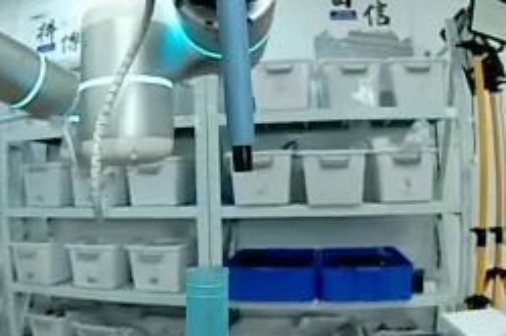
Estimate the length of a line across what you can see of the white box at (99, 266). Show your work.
True span ≈ 30.1 cm
Edges: (71, 266), (128, 266)
Span in pixels = 128 - 71 = 57 px
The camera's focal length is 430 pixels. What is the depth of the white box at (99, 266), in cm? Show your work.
Depth = focal length × true span / span in pixels = 430 × 30.1 / 57 = 227.1 cm
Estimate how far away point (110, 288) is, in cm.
209.0
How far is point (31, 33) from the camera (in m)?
2.77
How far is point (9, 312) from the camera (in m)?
2.23
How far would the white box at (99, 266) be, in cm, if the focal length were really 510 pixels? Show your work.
Depth = focal length × true span / span in pixels = 510 × 30.1 / 57 = 269.3 cm
